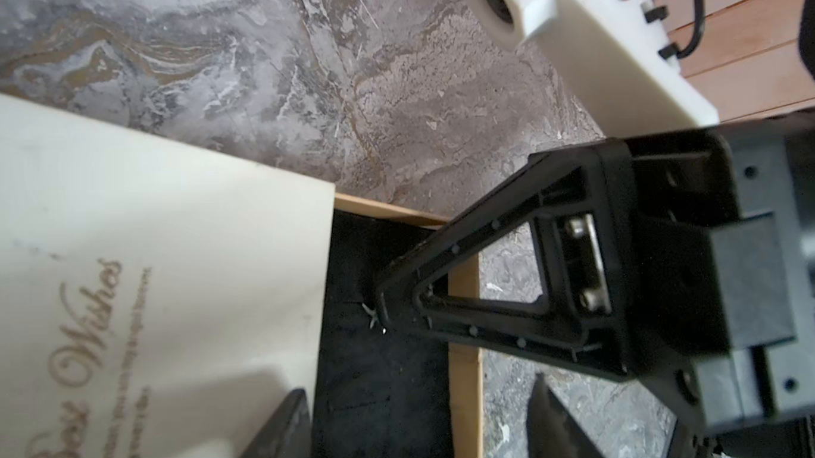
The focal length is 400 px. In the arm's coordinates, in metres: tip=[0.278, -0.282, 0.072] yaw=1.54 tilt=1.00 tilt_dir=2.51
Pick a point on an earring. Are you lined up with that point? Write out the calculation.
Earring: pixel (370, 313)
Going straight down, the gripper lands at: (339, 381)
Gap right in the image ≈ 0.011 m
Gap up in the image ≈ 0.018 m
Image right, in the arm's axes = (cos(yaw), sin(yaw)) = (cos(1.54), sin(1.54)) = (0.031, 1.000)
Image up, in the arm's axes = (-sin(yaw), cos(yaw)) = (-1.000, 0.031)
Move = gap right * image right + gap up * image up = 0.011 * (0.031, 1.000) + 0.018 * (-1.000, 0.031) = (-0.018, 0.012) m
Target = tip + move = (0.278, -0.282) + (-0.018, 0.012) = (0.260, -0.270) m
Length of the move = sqrt((-0.018)^2 + 0.012^2) = 0.022 m
Lined up (within 0.02 m)? 0.022 >= 0.02, so no
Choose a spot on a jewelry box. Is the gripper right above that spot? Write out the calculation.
Jewelry box: pixel (105, 193)
Going straight down, the gripper lands at: (339, 381)
Gap right in the image ≈ -0.065 m
Gap up in the image ≈ 0.040 m
Image right, in the arm's axes = (cos(yaw), sin(yaw)) = (cos(1.54), sin(1.54)) = (0.031, 1.000)
Image up, in the arm's axes = (-sin(yaw), cos(yaw)) = (-1.000, 0.031)
Move = gap right * image right + gap up * image up = -0.065 * (0.031, 1.000) + 0.040 * (-1.000, 0.031) = (-0.042, -0.064) m
Target = tip + move = (0.278, -0.282) + (-0.042, -0.064) = (0.236, -0.346) m
Length of the move = sqrt((-0.042)^2 + (-0.064)^2) = 0.077 m
Lined up (within 0.02 m)? 0.077 >= 0.02, so no
